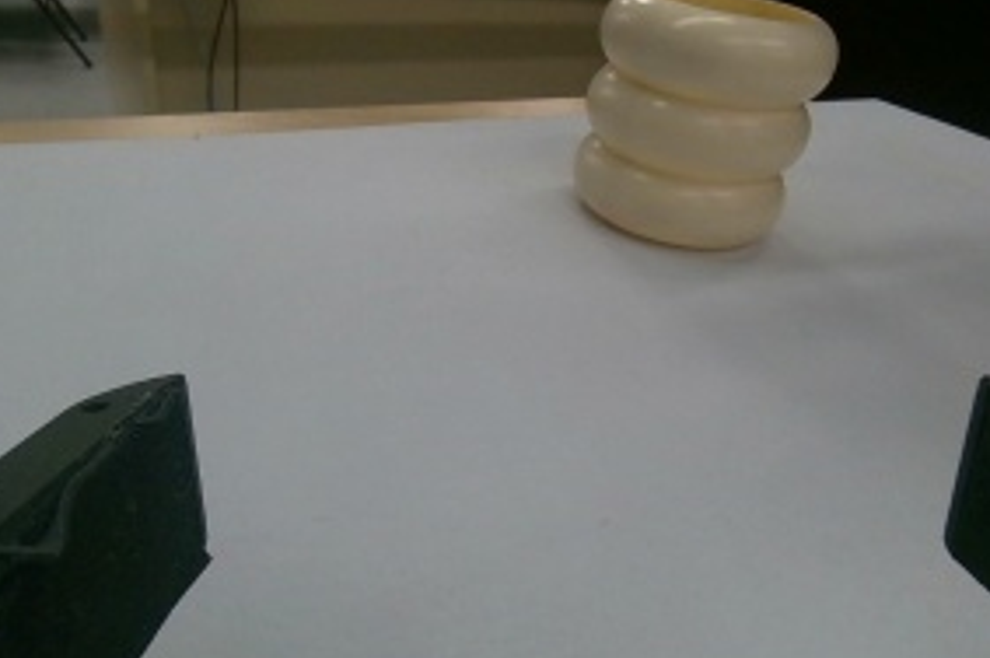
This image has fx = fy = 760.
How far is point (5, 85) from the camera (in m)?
2.468
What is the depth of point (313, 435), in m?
0.215
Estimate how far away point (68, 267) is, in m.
0.271
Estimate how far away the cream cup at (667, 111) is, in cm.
33.5
